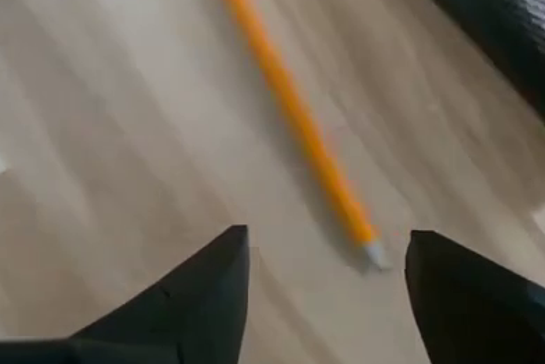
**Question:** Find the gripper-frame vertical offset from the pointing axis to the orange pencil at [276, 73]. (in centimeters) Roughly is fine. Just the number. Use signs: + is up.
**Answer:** 3

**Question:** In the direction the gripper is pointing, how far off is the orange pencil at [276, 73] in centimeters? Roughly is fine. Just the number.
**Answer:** 5

